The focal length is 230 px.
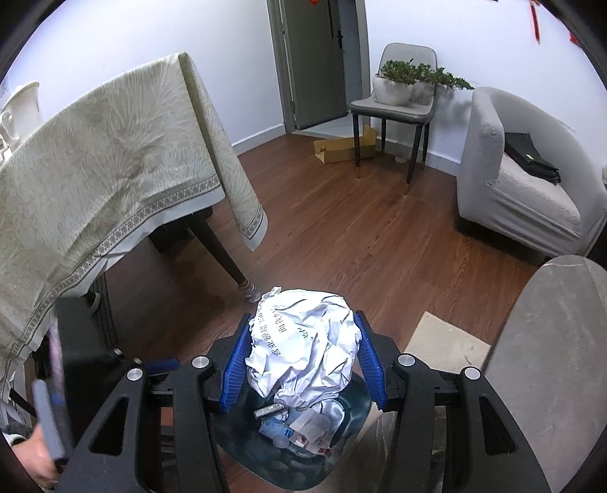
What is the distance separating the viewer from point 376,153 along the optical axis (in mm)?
1484

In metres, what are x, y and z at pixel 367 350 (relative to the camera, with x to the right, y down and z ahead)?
(0.027, 0.040, 0.090)

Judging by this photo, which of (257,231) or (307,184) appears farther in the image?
(307,184)

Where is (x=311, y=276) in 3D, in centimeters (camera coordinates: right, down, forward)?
(3.0, 7.5, 82.0)

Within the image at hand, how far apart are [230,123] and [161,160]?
63.30 inches

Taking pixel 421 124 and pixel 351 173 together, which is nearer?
pixel 421 124

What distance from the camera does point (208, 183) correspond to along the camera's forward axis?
14.34 inches

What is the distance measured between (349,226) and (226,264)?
564mm

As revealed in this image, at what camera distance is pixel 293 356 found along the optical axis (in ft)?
0.299

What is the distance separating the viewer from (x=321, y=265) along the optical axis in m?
0.850

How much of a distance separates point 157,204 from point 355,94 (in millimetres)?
2898

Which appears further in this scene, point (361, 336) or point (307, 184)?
point (307, 184)

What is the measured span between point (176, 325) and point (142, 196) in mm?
565

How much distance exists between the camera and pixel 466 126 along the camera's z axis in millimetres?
989

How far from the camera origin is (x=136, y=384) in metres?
0.055

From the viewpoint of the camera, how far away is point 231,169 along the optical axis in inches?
15.43

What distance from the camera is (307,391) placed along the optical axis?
9.1cm

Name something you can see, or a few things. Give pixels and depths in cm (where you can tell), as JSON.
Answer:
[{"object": "bin", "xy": [356, 413]}, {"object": "crumpled white paper ball", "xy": [303, 348], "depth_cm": 9.2}, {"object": "sofa", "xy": [527, 189]}, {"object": "cream cloth", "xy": [95, 182]}]
